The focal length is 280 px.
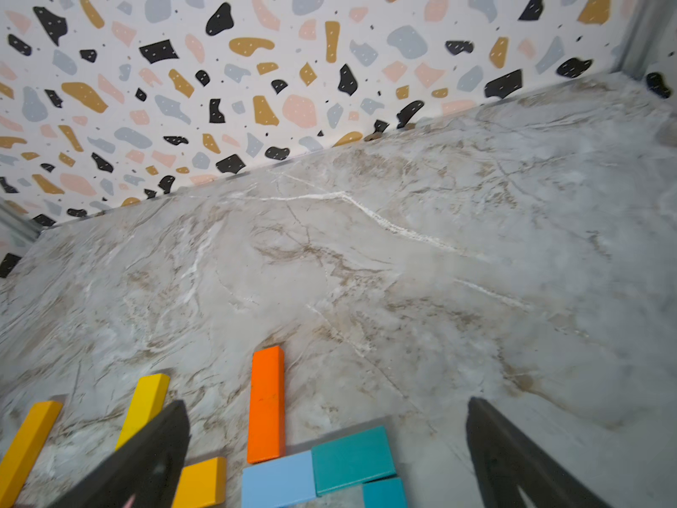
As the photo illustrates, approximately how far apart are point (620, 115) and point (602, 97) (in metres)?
0.044

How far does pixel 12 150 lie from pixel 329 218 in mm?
641

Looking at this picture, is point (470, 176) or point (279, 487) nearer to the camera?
point (279, 487)

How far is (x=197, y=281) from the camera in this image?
15.39 inches

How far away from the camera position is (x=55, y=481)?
0.277 m

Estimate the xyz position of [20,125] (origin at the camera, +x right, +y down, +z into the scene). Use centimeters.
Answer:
(-57.3, -21.5, 49.1)

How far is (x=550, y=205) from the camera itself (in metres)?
0.317

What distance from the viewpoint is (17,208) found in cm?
61.3

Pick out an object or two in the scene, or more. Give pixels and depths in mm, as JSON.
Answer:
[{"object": "orange bar", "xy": [266, 405], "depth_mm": 255}, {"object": "light blue short", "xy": [279, 477], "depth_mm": 221}, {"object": "teal short", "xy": [353, 458], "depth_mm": 217}]

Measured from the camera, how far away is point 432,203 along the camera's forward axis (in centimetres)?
36.3

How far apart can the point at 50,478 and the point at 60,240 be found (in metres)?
0.476

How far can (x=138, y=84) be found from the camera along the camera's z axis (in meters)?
0.450

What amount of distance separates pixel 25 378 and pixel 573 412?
61.4cm

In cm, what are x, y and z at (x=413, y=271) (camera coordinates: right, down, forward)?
(8.1, 1.7, 31.3)

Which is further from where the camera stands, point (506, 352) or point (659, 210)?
point (659, 210)

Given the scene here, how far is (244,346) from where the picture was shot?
31.1 cm

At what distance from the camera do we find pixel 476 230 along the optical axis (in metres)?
0.324

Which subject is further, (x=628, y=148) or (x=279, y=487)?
(x=628, y=148)
